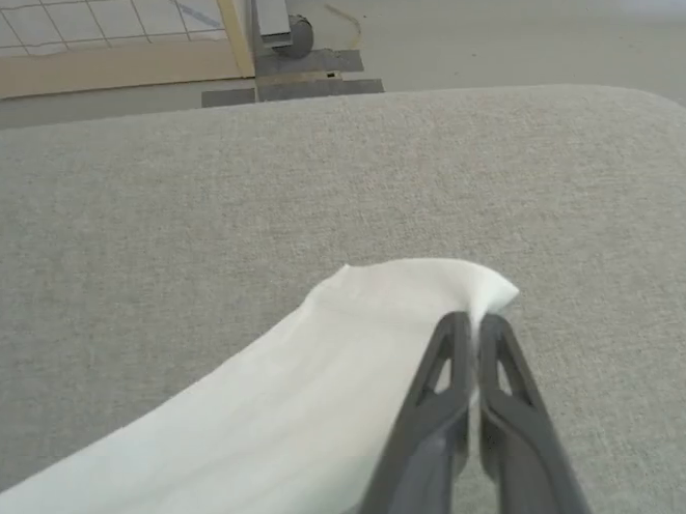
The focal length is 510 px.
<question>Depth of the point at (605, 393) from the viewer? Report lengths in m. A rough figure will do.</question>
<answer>Maybe 0.17 m.</answer>
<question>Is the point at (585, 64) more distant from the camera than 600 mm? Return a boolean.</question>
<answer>true</answer>
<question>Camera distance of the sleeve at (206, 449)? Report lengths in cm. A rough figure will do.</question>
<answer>Depth: 16 cm.</answer>
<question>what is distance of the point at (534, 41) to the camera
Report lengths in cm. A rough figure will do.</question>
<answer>The depth is 88 cm.</answer>
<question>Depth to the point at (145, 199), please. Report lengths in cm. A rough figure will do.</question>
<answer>Around 25 cm.</answer>
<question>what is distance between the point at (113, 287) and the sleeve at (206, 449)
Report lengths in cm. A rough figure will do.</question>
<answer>That's roughly 9 cm.</answer>
